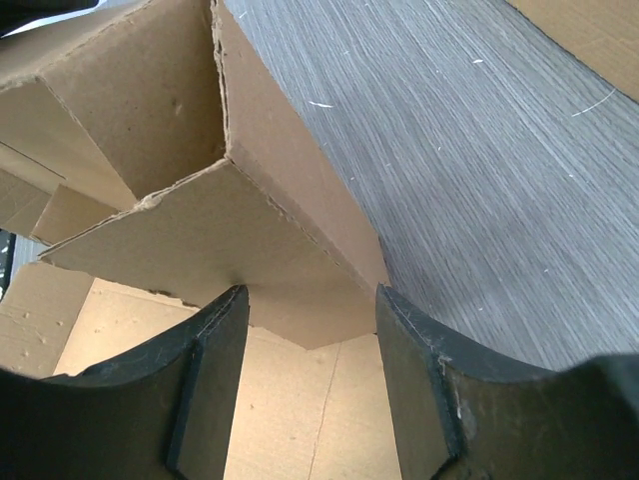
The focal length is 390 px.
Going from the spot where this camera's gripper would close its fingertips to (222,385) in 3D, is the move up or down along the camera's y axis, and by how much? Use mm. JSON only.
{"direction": "down", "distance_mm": 21}

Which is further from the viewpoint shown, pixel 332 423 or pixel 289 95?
pixel 289 95

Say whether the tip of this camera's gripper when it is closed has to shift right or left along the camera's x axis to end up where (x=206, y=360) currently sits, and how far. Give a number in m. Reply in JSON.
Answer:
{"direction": "left", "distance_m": 0.024}

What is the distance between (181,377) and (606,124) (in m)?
0.267

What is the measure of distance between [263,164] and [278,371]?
179 mm

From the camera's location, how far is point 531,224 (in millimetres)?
224

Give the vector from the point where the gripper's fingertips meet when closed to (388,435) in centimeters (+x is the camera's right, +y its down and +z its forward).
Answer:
(4.3, 8.6, 6.3)

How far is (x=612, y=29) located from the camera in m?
0.218

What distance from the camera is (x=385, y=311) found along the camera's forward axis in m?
0.126

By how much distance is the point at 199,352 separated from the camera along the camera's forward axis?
0.089 metres

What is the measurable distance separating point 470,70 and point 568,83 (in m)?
0.064

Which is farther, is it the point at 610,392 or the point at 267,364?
the point at 267,364

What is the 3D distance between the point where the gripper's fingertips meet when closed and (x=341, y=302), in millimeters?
36

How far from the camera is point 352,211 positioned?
208mm

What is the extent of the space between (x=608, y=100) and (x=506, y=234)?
103 millimetres

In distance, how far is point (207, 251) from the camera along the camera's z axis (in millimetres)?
127

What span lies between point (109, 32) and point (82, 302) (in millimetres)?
299

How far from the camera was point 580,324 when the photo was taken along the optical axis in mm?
196

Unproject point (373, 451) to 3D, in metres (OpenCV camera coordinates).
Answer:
(0.033, 0.112, 0.212)

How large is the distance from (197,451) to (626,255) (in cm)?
22.2

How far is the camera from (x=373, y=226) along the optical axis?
0.867 ft

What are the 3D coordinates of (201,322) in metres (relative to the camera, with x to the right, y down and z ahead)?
(-0.030, 0.021, 0.104)

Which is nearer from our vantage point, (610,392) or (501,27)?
(610,392)

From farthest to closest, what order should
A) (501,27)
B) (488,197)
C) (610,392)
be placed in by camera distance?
(501,27), (488,197), (610,392)

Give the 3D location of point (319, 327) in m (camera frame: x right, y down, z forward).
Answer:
(0.003, 0.044, 0.211)

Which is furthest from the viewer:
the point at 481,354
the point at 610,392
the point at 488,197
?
the point at 488,197

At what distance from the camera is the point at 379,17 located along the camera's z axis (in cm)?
33.8
